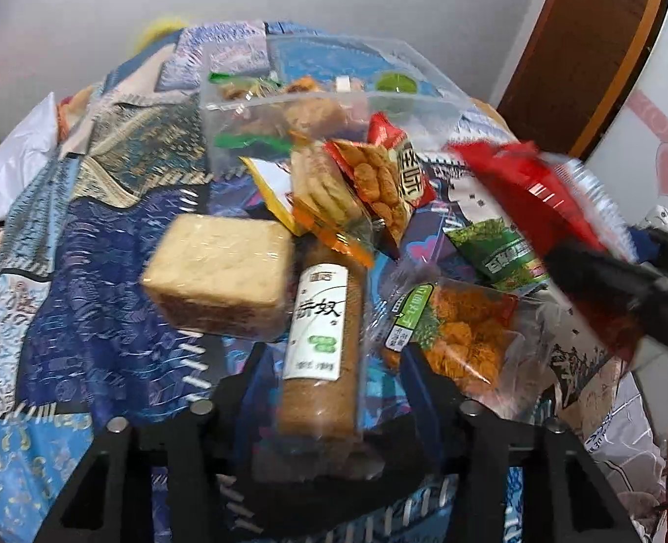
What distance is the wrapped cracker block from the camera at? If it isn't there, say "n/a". Looks like 0.136 meters.
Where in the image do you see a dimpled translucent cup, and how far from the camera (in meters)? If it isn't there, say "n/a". n/a
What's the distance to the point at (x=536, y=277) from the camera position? The camera is 0.180 meters from the point at (x=536, y=277).
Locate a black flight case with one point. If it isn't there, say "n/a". n/a
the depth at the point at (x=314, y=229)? The point at (x=314, y=229) sits about 0.140 meters away.
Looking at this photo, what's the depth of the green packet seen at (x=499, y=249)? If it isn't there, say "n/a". I'd say 0.189 meters.
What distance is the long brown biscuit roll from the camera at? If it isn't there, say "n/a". Roughly 0.126 meters from the viewpoint.
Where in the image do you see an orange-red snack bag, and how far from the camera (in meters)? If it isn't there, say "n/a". (x=387, y=176), 0.171 meters
